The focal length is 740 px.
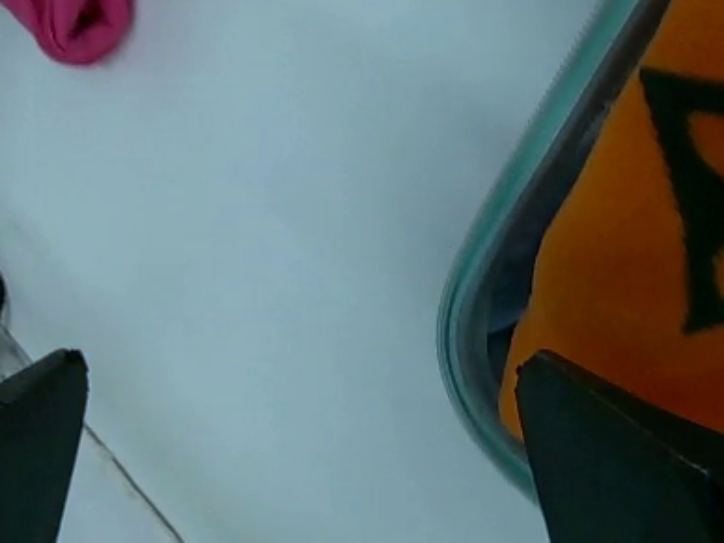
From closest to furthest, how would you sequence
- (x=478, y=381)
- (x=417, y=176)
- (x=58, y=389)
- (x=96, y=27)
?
(x=58, y=389) → (x=478, y=381) → (x=417, y=176) → (x=96, y=27)

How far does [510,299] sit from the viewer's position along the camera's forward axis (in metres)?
0.210

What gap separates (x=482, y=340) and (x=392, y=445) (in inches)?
6.88

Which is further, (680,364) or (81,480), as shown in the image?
(81,480)

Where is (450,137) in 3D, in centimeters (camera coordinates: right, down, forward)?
(3.9, -6.0, 33.0)

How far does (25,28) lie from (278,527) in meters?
0.374

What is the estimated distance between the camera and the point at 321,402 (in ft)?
1.284

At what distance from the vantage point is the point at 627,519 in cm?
10.2

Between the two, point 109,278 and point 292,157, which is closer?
point 292,157

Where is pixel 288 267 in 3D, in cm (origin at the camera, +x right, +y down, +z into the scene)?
(-4.0, -0.2, 39.2)

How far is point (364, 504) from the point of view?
0.384 metres

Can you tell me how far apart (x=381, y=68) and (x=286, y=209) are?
0.296 feet

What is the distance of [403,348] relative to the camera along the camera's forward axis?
1.179ft

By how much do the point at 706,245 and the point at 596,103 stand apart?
50 mm

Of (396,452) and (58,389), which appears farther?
(396,452)

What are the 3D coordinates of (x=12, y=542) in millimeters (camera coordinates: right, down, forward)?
(-53, 41, 108)

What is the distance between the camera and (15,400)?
110mm

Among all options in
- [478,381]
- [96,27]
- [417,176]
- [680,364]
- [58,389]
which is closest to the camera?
[58,389]

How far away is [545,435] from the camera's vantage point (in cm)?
13.6

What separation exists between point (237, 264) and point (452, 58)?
0.166m

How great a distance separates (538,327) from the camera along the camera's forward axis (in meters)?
0.184

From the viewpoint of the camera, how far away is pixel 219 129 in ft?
1.332

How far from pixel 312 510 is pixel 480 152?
8.48 inches
